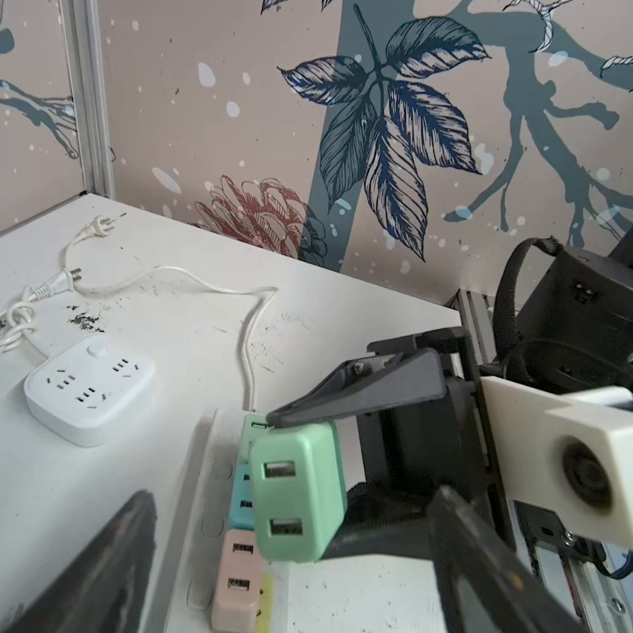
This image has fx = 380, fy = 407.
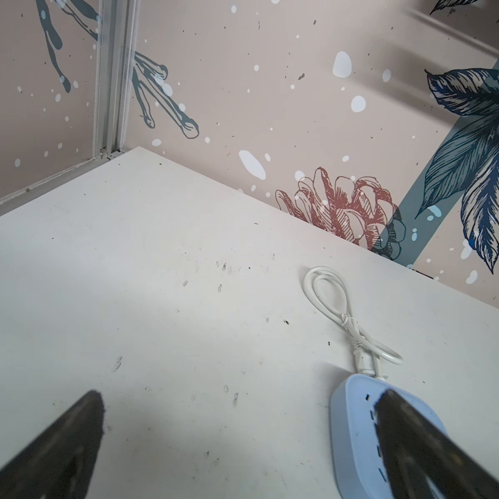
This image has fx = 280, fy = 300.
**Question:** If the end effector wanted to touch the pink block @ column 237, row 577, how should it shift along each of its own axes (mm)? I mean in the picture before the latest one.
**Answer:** Left 31 mm, down 157 mm and forward 68 mm

